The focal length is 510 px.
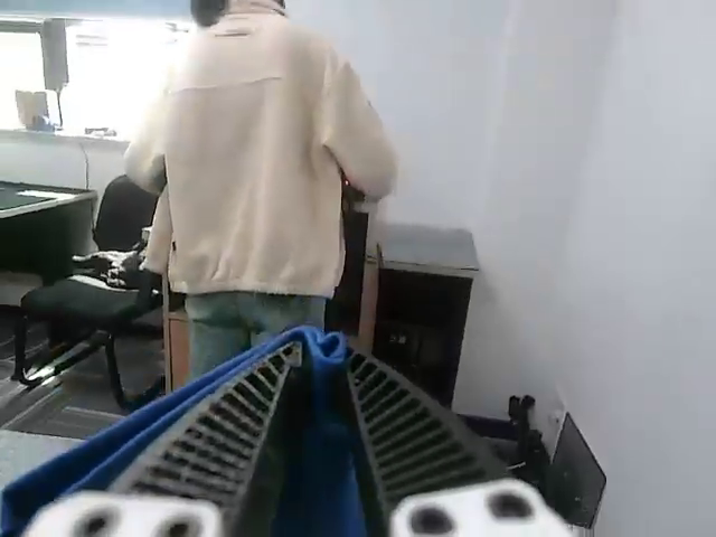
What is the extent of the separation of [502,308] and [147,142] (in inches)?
50.17

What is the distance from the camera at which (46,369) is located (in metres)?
2.057

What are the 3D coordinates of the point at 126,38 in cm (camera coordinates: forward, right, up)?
(209.6, -92.3, 91.8)

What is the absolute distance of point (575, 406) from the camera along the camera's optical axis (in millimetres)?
1408

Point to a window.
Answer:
[90, 67]

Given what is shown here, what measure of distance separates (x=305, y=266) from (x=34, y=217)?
1.761m

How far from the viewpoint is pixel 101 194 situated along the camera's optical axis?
7.591 ft

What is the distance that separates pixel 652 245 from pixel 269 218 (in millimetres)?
810

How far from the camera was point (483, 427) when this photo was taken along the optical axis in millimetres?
1837

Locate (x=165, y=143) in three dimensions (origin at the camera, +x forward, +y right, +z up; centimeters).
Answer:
(101.9, -37.3, 23.7)

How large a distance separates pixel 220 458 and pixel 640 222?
1256 millimetres

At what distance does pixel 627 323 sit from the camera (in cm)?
116.3

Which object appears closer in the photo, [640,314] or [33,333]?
[640,314]

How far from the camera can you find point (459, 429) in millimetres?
93

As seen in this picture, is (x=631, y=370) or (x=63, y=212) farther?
(x=63, y=212)

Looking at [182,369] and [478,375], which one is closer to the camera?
[182,369]

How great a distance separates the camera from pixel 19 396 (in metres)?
1.909

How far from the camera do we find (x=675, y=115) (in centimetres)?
103.9
